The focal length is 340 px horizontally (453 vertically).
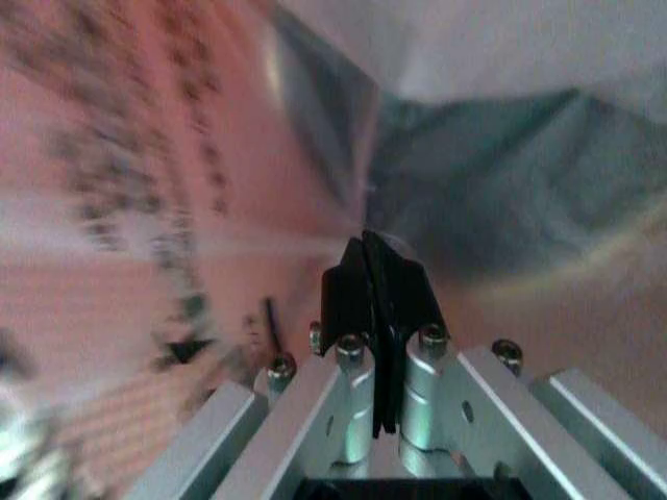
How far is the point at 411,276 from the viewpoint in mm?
113
